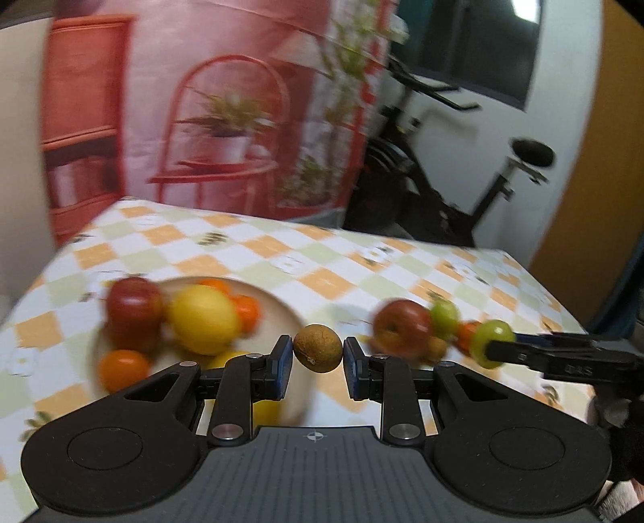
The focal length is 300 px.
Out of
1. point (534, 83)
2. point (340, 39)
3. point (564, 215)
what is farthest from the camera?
point (534, 83)

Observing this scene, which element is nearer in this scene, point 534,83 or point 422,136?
point 534,83

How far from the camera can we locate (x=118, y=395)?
6.6 cm

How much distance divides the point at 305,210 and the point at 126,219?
87.9 centimetres

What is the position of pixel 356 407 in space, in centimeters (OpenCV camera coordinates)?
(3.4, 11.5, 23.8)

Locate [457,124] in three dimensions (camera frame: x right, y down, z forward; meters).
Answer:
(0.725, -0.758, 1.285)

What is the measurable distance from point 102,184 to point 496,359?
804mm

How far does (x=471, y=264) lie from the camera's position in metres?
0.534

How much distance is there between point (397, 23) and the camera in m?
1.244

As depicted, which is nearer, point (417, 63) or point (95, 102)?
point (95, 102)

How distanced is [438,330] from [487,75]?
161.7cm

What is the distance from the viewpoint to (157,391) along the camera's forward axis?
0.080 meters

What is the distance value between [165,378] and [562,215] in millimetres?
1030

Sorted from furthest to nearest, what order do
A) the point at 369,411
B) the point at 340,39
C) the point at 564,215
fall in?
the point at 340,39 → the point at 564,215 → the point at 369,411

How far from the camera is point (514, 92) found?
109.8cm

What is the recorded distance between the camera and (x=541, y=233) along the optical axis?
1.167m

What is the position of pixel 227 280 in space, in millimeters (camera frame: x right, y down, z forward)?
(-91, 8, 303)

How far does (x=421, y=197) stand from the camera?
4.256 feet

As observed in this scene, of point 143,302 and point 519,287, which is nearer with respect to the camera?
point 143,302

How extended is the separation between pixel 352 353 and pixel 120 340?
0.181 metres

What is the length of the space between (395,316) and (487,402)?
210 millimetres

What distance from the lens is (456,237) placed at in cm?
122.2

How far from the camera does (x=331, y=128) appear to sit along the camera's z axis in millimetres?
1081
